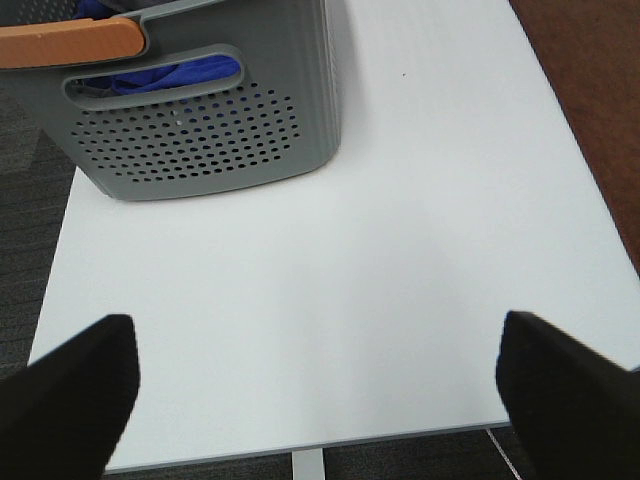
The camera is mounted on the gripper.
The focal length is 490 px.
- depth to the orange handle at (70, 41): 289 millimetres
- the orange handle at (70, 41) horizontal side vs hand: left
